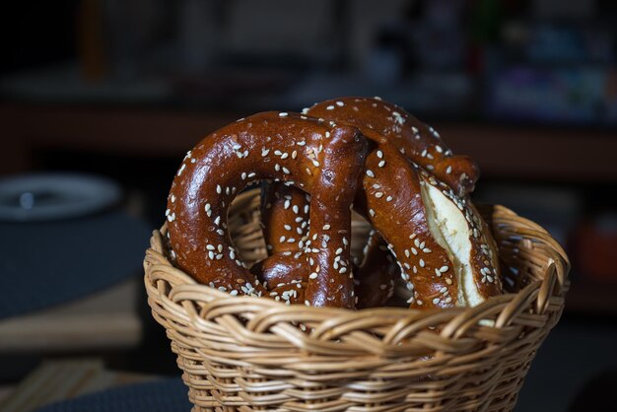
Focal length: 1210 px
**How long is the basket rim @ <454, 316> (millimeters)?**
165mm.

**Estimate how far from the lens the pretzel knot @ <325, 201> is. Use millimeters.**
508mm.

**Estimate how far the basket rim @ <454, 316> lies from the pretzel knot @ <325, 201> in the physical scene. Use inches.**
3.4in.

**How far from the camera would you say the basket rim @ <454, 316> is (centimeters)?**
45.1cm.

